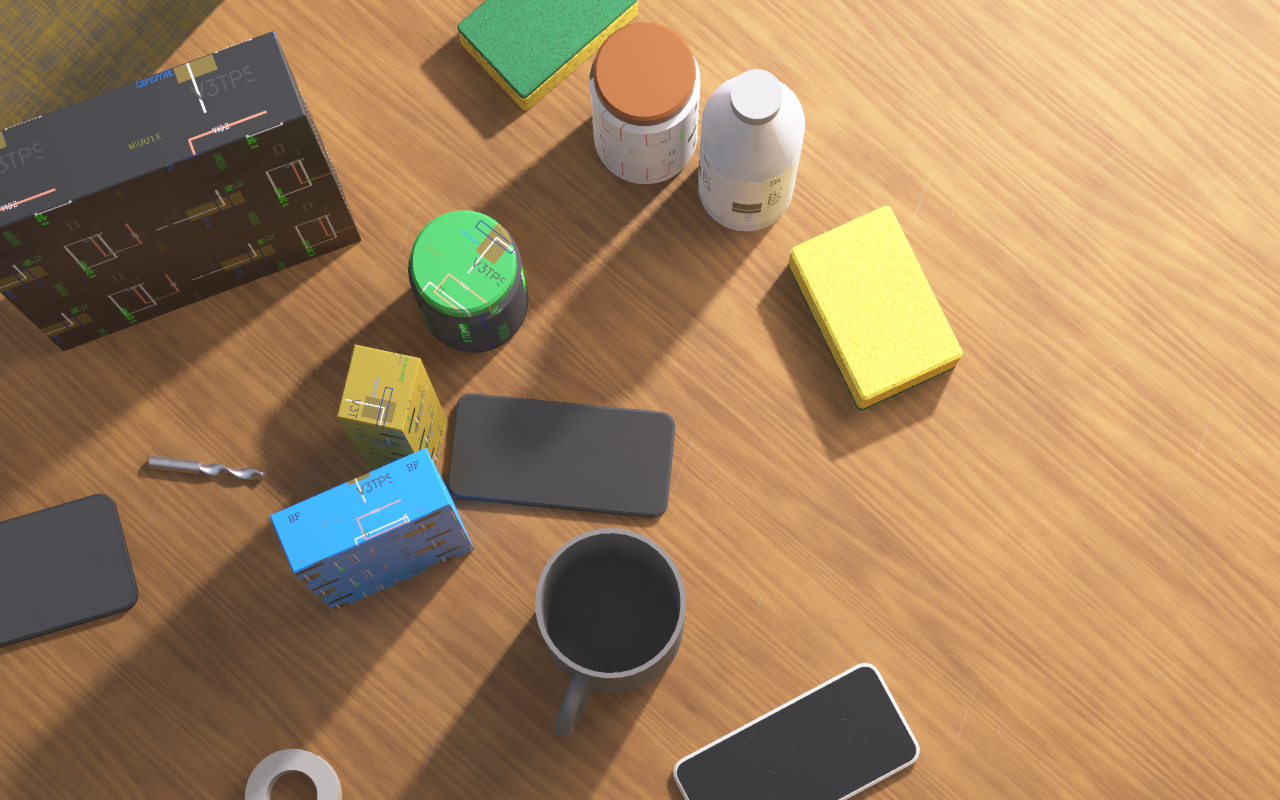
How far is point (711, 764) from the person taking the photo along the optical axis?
63.75 inches

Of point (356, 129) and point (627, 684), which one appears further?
point (356, 129)

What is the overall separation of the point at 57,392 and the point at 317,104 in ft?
0.828

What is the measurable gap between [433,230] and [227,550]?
9.94 inches

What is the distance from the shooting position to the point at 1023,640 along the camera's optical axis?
1641 mm

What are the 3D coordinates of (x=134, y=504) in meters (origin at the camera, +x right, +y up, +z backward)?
(-0.323, -0.067, -1.661)

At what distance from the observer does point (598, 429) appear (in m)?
1.660

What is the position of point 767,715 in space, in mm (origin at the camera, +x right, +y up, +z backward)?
(80, -197, -1625)

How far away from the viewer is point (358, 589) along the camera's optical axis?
1.608 m

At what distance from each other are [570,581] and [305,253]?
0.271 metres

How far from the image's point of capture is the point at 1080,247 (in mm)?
1689

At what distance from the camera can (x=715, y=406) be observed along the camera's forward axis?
1.671m

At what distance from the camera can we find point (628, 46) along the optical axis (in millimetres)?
1573

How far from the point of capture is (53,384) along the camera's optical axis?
167.7cm

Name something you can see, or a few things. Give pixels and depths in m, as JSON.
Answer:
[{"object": "box", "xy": [165, 194], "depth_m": 1.462}]

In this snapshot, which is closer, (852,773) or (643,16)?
(852,773)

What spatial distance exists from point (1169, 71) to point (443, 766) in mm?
654
